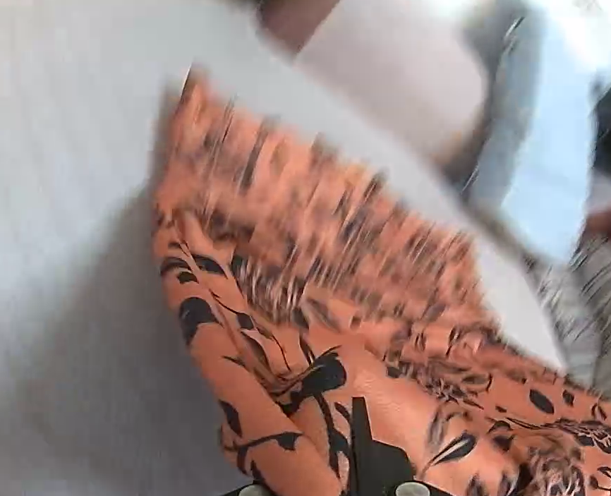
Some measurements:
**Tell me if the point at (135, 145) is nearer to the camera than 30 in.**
yes

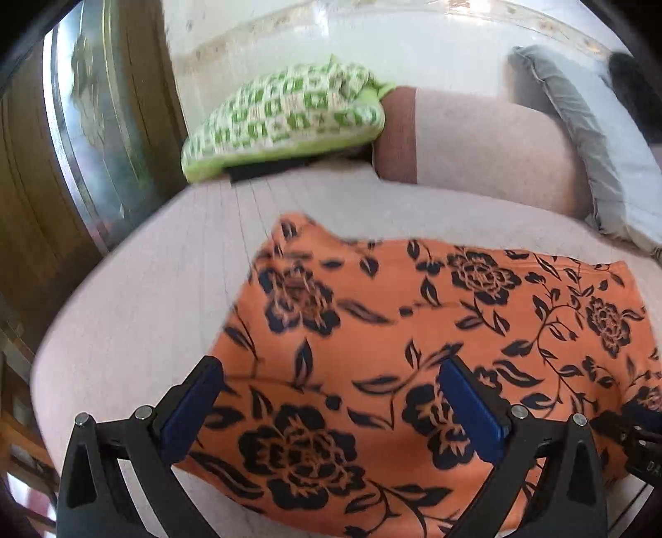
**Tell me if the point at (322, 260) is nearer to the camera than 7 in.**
no

